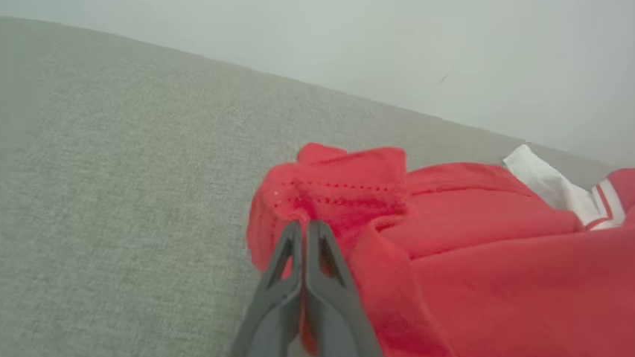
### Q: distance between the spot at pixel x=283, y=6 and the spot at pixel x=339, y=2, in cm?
about 7.9 centimeters

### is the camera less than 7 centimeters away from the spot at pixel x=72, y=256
no

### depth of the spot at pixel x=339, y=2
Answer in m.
about 0.538 meters

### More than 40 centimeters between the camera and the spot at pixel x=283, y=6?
yes

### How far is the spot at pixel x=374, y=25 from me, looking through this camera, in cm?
about 55.5 centimeters

